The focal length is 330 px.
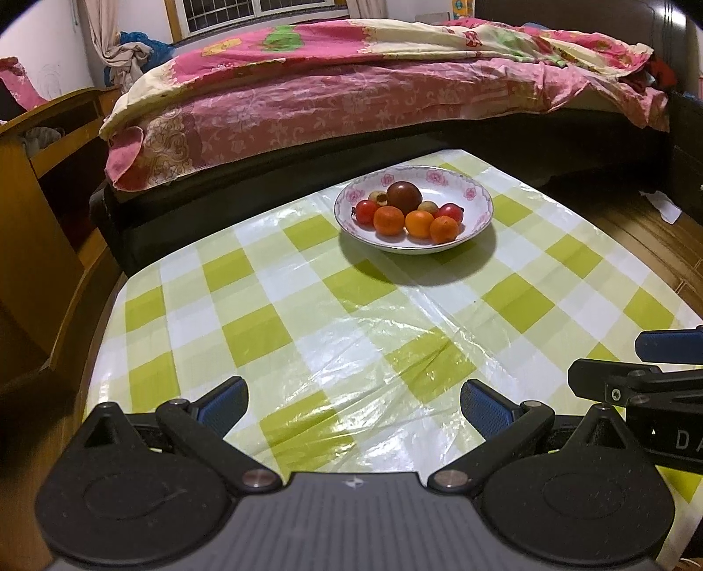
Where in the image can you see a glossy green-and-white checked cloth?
(307, 307)

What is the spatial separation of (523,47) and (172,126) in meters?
0.789

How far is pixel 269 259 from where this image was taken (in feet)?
1.188

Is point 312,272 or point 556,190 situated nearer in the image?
point 312,272

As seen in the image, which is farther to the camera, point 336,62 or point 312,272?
point 336,62

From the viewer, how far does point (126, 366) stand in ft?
0.887

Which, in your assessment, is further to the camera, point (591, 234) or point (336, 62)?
point (336, 62)

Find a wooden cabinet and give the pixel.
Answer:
(39, 175)

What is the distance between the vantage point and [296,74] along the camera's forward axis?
0.385m

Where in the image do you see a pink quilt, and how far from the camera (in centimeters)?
(351, 88), 39.7 centimeters

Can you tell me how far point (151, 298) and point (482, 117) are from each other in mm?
589

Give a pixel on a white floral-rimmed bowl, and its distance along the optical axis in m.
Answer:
[475, 206], 0.357 m

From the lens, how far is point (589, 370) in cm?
11.7

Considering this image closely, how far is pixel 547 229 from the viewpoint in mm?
339

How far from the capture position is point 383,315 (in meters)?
0.292

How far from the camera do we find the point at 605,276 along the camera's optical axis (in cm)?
27.7

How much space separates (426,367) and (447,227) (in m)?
0.148

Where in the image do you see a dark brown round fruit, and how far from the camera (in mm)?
(404,196), 356 mm

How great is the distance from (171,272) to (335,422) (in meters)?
0.287

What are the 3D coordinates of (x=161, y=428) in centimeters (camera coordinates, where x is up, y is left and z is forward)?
(-3.6, 5.5, 7.7)

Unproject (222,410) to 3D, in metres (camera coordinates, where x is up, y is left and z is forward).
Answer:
(-0.039, 0.049, 0.110)

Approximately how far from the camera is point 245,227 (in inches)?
16.19
